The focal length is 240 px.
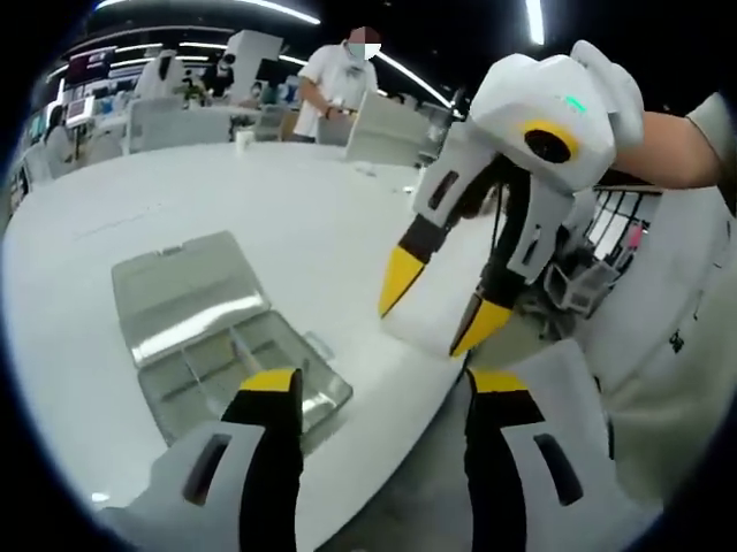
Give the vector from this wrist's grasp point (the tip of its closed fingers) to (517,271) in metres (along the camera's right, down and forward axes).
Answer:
(0.086, -0.048, 0.006)

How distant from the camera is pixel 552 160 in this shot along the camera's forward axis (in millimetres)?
84

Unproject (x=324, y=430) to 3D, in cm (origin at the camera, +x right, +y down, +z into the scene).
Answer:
(-5.1, 15.4, 19.0)

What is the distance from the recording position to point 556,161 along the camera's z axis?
0.082 metres

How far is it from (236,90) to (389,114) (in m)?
3.067

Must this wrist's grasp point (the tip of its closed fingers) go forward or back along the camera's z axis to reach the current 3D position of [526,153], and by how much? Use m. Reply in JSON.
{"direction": "back", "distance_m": 0.027}

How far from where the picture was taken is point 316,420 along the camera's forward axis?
0.529 feet

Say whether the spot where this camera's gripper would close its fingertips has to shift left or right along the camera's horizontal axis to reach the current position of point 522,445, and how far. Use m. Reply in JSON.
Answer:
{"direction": "right", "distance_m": 0.042}

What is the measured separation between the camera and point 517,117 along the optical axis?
0.079 metres

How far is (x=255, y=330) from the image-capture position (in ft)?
0.701

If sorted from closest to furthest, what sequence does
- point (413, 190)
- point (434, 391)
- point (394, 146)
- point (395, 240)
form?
point (434, 391)
point (395, 240)
point (413, 190)
point (394, 146)

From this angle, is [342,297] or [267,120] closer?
[342,297]

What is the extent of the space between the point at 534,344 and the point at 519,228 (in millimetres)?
2163

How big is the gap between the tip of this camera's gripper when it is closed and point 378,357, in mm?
173

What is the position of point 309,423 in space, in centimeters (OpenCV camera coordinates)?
(-5.3, 12.1, 15.6)

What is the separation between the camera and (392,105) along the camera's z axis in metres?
1.071

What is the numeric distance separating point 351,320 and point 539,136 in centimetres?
29.6

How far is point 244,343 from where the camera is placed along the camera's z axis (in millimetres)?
183

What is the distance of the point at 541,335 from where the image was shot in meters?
1.899

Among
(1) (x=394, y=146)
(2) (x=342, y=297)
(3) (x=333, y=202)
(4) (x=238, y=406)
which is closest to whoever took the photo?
(4) (x=238, y=406)

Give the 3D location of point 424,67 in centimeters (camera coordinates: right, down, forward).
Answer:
(88.0, -382.0, 344.1)

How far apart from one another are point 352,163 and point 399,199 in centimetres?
40.4

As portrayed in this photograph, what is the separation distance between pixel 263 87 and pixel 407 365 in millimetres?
3794

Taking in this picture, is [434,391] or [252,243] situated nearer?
[434,391]

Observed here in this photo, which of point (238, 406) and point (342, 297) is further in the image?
point (342, 297)

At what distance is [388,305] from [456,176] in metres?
0.089

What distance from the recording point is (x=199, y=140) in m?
0.752
